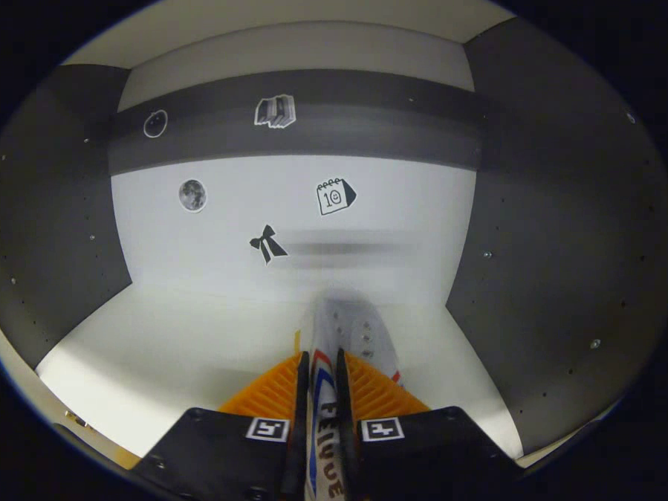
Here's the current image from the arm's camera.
How far away from the viewer does the surface at x=229, y=394 sit?
A. 0.093 m B. 0.152 m
-> B
Please compare the surface at x=158, y=251 and the surface at x=394, y=139 and say which is nearer to the camera.
A. the surface at x=394, y=139 B. the surface at x=158, y=251
-> A
Could you estimate how far the surface at x=495, y=183 is from the camera?
A. 0.191 m B. 0.095 m
-> A
